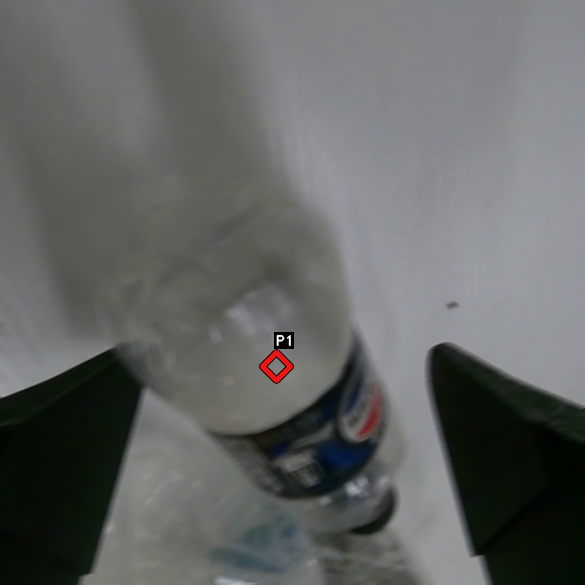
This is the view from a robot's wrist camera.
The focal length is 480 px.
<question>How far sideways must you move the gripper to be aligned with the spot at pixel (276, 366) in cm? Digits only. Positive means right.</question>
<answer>-0.1</answer>
